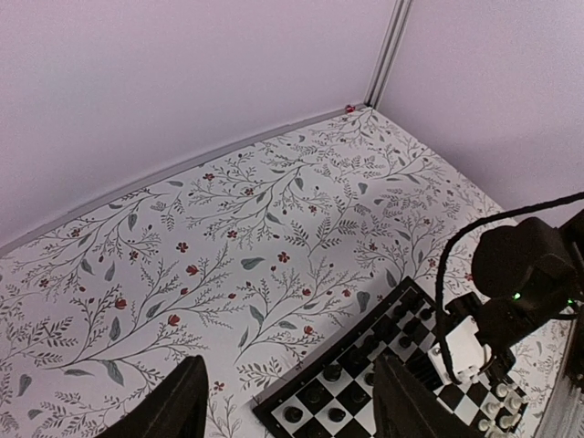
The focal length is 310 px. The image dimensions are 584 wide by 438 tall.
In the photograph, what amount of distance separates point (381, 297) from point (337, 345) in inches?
4.26

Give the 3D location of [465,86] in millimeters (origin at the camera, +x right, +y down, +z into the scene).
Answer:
(408, -297, 599)

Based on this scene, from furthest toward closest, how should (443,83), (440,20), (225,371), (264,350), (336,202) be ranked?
(443,83) > (440,20) > (336,202) > (264,350) > (225,371)

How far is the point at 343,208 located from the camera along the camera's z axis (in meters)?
0.511

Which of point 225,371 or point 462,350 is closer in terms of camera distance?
point 462,350

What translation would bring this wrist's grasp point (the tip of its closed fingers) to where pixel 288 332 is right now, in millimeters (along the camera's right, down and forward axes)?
(-1, 91, 266)

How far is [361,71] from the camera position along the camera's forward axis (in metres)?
0.723

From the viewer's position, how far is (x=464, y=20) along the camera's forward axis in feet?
1.713

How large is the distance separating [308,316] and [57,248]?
373 millimetres

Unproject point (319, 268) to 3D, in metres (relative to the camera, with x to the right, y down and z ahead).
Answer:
(0.042, 0.075, 0.427)

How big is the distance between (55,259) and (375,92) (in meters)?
0.826

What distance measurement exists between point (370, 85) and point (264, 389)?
0.770 m

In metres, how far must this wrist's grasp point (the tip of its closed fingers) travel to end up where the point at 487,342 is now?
0.255

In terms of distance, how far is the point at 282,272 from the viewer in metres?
0.415

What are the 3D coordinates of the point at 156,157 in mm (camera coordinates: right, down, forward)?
(-230, -99, 501)

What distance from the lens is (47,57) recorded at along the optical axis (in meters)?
0.267

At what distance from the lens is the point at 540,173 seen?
529 millimetres

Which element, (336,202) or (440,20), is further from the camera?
(440,20)

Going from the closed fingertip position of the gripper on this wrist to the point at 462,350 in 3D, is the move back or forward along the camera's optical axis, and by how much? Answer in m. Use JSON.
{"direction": "forward", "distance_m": 0.150}

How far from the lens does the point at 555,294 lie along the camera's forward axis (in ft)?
0.635

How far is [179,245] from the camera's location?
414mm

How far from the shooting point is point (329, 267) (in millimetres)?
432

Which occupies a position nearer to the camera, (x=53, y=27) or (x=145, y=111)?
(x=53, y=27)

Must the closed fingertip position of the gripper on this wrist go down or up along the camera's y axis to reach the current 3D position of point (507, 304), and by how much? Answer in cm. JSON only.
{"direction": "down", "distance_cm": 3.2}

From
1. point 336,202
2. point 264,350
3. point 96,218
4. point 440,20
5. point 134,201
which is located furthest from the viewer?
point 440,20

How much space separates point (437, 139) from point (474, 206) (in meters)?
0.225

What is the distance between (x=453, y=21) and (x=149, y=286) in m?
0.784
